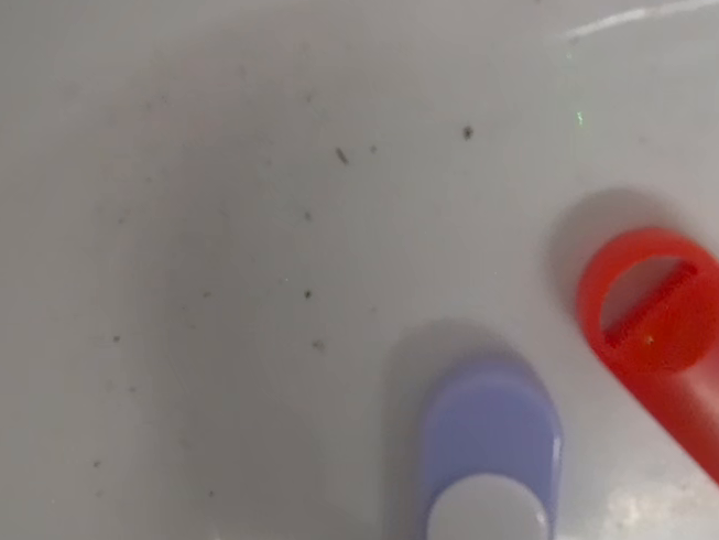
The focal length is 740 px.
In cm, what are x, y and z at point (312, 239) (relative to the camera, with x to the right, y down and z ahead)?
(-0.6, -0.3, 9.5)

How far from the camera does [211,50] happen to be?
91 mm

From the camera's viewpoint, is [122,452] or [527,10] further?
[122,452]

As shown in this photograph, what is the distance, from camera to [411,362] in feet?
0.325

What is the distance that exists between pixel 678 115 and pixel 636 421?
0.123ft

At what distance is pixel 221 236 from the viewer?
9.6 cm

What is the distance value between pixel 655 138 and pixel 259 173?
0.047 m

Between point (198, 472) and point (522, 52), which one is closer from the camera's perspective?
point (522, 52)

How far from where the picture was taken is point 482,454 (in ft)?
0.321

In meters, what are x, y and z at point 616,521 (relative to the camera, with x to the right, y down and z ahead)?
(0.037, 0.034, 0.102)

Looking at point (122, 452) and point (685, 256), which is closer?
point (685, 256)

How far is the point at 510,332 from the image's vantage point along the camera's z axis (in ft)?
0.316

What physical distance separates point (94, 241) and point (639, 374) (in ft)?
0.236

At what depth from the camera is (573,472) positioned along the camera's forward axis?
0.332 feet

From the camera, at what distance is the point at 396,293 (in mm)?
96

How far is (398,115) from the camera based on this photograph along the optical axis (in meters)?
0.089

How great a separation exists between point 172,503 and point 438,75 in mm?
69

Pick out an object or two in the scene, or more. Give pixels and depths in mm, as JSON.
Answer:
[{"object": "lilac drive", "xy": [485, 490], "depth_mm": 99}]
